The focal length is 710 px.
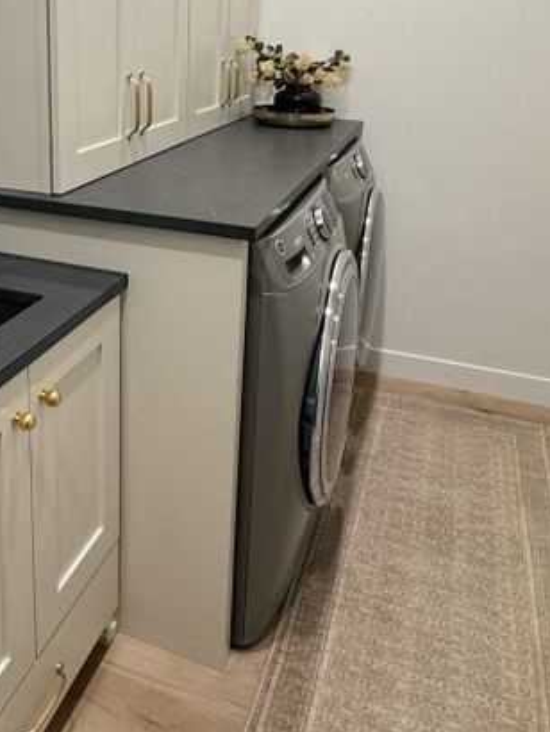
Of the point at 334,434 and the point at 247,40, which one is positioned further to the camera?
the point at 247,40

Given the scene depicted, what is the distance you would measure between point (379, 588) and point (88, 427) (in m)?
0.93

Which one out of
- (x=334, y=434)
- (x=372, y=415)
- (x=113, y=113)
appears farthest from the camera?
(x=372, y=415)

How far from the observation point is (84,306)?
121cm

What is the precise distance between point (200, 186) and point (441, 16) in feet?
4.47

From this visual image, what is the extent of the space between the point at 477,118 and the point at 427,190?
0.98 ft

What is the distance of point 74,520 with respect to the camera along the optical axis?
4.52 ft

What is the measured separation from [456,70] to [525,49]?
8.6 inches

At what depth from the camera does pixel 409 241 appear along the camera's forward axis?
2.67 meters

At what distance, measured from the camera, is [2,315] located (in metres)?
1.26

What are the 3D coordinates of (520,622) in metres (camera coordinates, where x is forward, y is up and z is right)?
(1.92, -0.54, 0.53)

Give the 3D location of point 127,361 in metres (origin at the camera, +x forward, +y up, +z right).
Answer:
(1.43, 0.02, -0.30)

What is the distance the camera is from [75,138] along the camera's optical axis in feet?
4.41

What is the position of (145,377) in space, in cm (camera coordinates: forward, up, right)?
(143, -1, -26)

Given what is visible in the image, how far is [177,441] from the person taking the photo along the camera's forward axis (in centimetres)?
148

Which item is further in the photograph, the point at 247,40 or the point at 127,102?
the point at 247,40

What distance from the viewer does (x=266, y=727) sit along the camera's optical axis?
161 cm

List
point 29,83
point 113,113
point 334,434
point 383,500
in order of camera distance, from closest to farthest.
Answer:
point 29,83 < point 113,113 < point 334,434 < point 383,500

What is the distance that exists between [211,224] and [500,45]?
1610mm

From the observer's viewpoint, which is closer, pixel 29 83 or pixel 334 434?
pixel 29 83

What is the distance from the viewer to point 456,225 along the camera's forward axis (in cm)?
261

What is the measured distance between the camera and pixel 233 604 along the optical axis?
1649 millimetres

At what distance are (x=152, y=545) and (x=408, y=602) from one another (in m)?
0.66
